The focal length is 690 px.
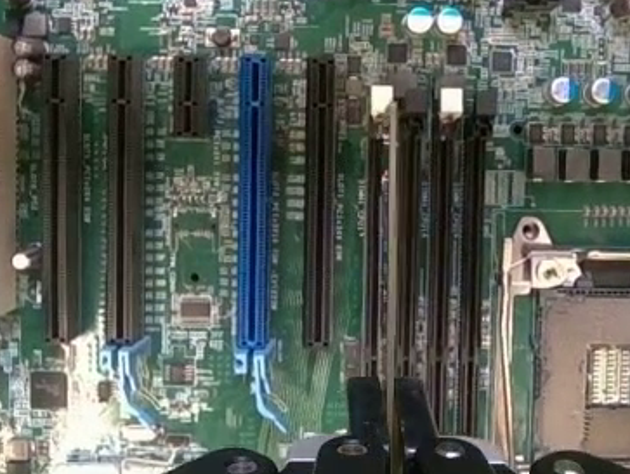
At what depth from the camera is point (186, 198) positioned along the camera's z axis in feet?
0.722

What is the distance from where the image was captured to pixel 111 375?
0.744 ft

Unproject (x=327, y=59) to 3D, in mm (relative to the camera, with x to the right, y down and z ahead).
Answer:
(4, -54, 204)

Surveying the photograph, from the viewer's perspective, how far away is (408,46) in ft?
0.699

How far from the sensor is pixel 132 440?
0.228 m

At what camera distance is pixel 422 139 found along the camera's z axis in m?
0.211

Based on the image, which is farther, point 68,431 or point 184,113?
point 68,431

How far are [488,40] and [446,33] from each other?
15 millimetres

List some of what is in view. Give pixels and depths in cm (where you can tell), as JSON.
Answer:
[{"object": "ram", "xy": [391, 250]}, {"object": "empty processor socket", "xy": [615, 355], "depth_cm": 22.0}]

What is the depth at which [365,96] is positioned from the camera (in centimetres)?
21.5

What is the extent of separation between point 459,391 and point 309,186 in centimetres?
8.1

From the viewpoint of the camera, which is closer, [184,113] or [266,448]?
[184,113]

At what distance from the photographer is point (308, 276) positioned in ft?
0.704

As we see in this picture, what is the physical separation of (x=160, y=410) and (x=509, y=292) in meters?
0.119

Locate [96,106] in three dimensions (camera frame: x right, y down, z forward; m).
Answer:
(-0.070, -0.042, 0.217)

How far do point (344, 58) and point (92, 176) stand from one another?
0.089 meters

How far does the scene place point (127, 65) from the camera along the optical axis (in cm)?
20.6
